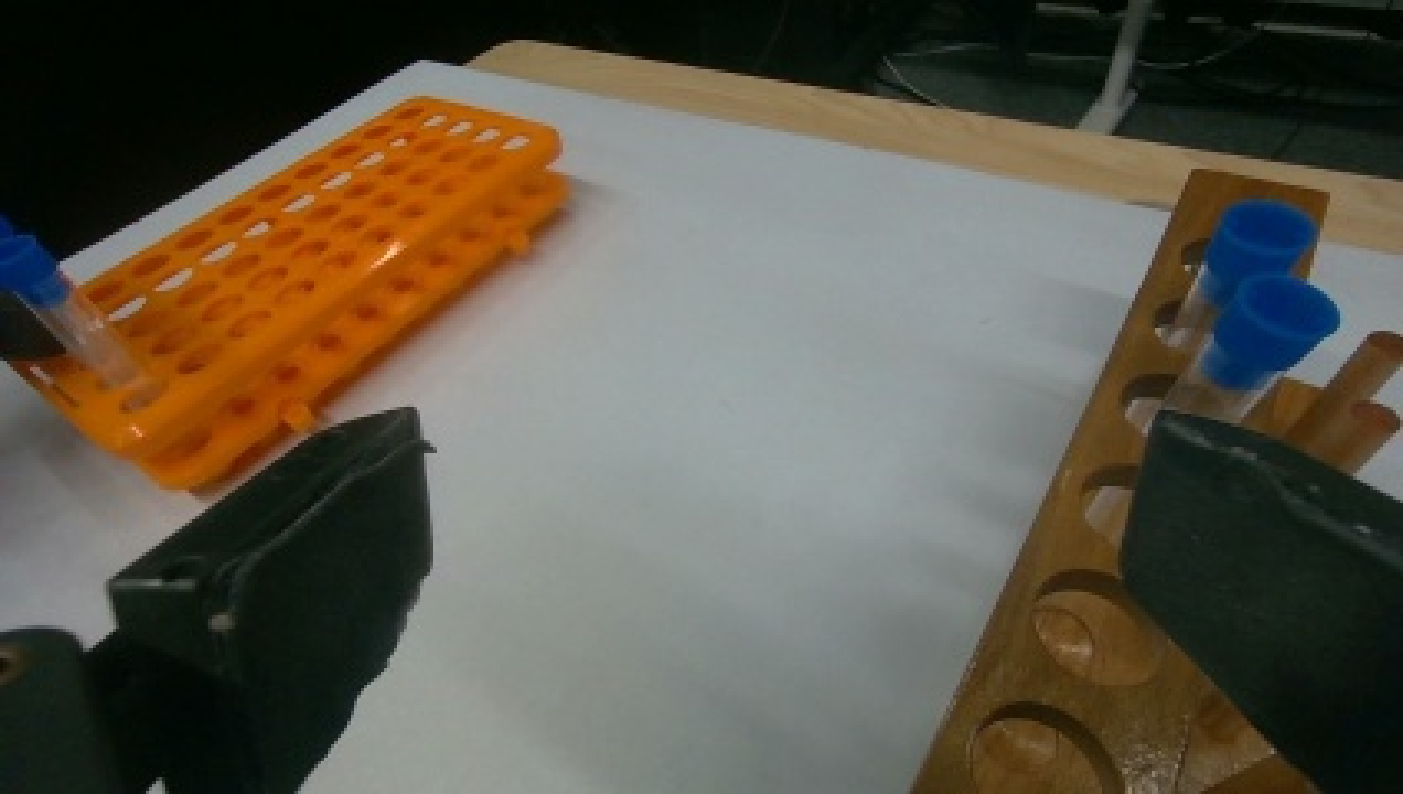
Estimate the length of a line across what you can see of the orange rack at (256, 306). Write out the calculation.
Real size: about 23.5 cm
Opposite edges: (73, 426), (556, 151)
Size in the image = sqrt((556 - 73)^2 + (426 - 151)^2) = 556 px
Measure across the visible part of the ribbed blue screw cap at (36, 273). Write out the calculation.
Real size: about 2.1 cm
Opposite edges: (36, 239), (36, 306)
Size in the image = 306 - 239 = 67 px
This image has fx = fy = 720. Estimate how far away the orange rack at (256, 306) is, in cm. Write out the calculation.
Depth = focal length * real size / size in the image = 720 * 23.5 / 556 = 30.4 cm
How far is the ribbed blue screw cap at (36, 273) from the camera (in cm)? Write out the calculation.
Depth = focal length * real size / size in the image = 720 * 2.1 / 67 = 22.6 cm
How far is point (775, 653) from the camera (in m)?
0.223
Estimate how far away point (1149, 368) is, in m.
0.169
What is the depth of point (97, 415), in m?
0.265
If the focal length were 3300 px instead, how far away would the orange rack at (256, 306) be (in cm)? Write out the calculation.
Depth = focal length * real size / size in the image = 3300 * 23.5 / 556 = 139.5 cm
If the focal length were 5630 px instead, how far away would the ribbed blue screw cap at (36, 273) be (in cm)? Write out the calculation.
Depth = focal length * real size / size in the image = 5630 * 2.1 / 67 = 176.5 cm
